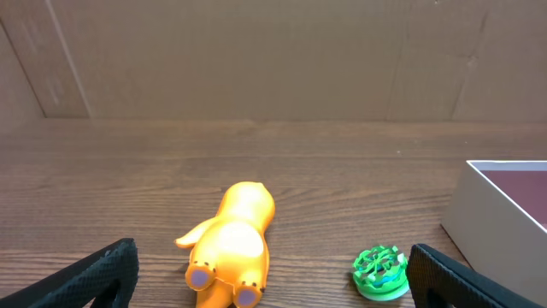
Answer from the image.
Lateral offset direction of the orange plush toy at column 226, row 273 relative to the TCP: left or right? Looks like left.
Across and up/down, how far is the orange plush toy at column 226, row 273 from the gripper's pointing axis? Move the gripper 3.6 centimeters to the left and 10.0 centimeters down.
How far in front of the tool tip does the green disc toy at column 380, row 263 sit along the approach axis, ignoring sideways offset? Approx. 10.9 centimeters.
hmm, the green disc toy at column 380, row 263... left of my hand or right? Right, judging by the image.
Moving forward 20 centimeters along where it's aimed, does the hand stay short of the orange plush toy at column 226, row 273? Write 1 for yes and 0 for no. 0
